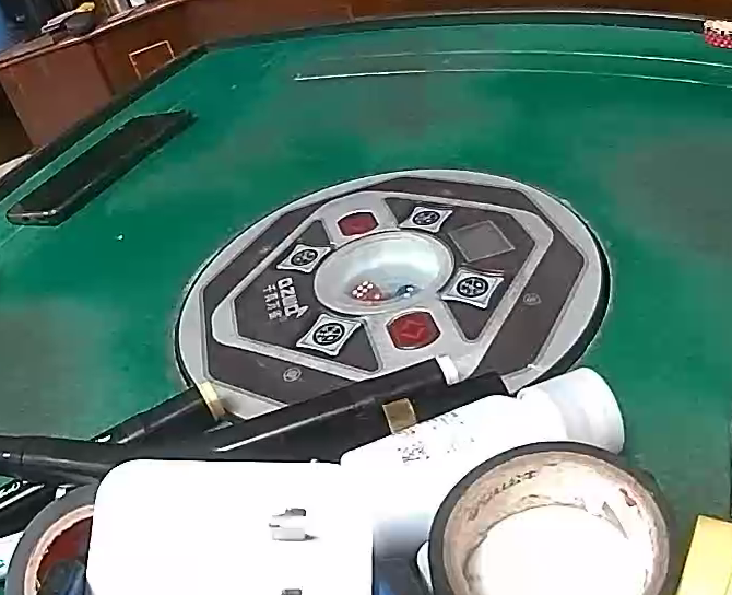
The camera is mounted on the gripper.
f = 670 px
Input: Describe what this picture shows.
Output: A green game table has a round control panel with dice in the middle, a flat black object to the left, and a cluster of white and black items and a roll of tape in the foreground.
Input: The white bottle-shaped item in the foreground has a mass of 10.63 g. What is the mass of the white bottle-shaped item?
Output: 10.63 g
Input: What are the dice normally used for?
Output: They are rolled to get random numbers in games.
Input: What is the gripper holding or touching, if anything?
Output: Nothing; no gripper is clearly visible
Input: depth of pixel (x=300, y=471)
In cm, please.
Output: 11.1cm
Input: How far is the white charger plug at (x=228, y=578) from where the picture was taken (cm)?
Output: 9.9cm
